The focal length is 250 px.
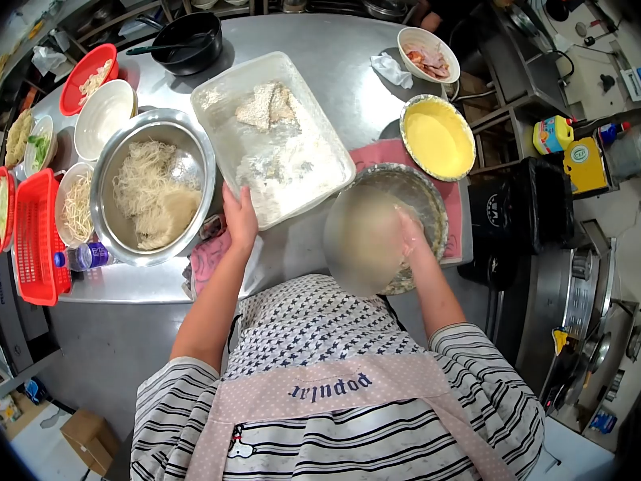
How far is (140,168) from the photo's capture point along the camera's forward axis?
45.3 cm

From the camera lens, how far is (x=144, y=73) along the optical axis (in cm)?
48.5

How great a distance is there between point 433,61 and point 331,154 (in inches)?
18.04

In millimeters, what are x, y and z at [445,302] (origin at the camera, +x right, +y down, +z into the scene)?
(234, 118, 408)

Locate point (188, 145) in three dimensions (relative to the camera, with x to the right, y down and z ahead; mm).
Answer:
(-327, -233, 512)

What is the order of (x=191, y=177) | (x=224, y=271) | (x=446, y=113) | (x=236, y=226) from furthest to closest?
(x=446, y=113), (x=191, y=177), (x=236, y=226), (x=224, y=271)

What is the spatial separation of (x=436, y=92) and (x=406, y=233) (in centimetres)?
51.8

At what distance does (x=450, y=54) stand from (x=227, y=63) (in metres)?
0.71

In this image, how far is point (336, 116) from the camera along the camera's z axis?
1.972 ft

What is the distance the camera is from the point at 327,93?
60.0 centimetres

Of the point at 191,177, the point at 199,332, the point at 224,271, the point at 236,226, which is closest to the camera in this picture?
the point at 199,332

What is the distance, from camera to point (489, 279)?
119.8 cm

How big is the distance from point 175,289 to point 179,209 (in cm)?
22.7

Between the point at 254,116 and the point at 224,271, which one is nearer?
the point at 224,271

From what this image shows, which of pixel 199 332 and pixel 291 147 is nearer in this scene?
pixel 199 332

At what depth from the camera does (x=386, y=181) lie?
566 mm

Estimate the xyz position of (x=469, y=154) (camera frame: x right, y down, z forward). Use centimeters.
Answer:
(42.4, -23.9, 57.6)

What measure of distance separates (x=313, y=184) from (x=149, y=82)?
2.011ft

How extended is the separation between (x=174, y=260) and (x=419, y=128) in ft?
2.41

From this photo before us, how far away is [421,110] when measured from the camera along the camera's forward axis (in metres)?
0.58

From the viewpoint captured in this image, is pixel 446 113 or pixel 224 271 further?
pixel 446 113

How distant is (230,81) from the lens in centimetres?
47.0

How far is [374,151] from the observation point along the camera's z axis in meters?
0.59
